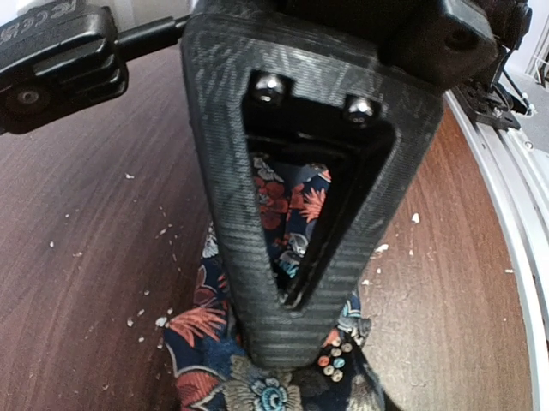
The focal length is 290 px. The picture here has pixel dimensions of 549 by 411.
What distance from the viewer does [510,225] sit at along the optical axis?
154 millimetres

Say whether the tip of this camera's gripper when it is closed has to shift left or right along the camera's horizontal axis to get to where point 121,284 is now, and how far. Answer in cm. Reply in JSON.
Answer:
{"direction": "left", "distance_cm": 8.0}

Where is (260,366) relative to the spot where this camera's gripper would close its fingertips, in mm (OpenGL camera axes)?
(-6, 16, 29)

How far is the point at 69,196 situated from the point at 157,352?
0.411ft

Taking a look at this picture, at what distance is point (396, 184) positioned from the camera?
6.4 centimetres

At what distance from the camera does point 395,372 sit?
103 millimetres

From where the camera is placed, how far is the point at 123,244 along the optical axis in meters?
0.138

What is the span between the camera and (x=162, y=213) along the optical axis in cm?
15.2

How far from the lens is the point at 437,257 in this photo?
13.9 centimetres

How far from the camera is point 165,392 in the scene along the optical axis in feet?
0.312

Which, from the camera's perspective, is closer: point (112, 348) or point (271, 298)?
point (271, 298)

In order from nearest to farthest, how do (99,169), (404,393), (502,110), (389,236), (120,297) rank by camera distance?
(404,393)
(120,297)
(389,236)
(99,169)
(502,110)

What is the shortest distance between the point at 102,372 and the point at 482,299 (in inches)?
7.38

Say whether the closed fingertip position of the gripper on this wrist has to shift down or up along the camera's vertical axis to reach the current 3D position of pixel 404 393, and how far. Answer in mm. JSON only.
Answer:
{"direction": "down", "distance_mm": 22}

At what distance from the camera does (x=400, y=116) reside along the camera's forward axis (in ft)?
0.199

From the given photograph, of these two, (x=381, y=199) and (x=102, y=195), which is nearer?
(x=381, y=199)

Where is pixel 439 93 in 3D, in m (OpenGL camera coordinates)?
(0.041, 0.031, -0.062)

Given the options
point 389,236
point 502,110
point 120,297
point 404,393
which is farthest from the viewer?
point 502,110

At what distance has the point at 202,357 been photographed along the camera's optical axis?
6.7 cm

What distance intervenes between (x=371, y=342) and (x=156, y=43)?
13.7 centimetres

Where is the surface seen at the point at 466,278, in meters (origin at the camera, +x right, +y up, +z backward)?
(0.099, -0.035, -0.130)

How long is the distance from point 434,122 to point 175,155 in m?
0.163

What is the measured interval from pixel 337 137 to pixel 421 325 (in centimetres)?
9.9

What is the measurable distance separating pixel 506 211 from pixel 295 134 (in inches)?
7.05

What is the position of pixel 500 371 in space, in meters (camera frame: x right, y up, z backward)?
(0.106, -0.076, -0.098)

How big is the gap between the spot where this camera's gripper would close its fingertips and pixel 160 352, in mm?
54

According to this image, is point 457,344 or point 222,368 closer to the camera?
point 222,368
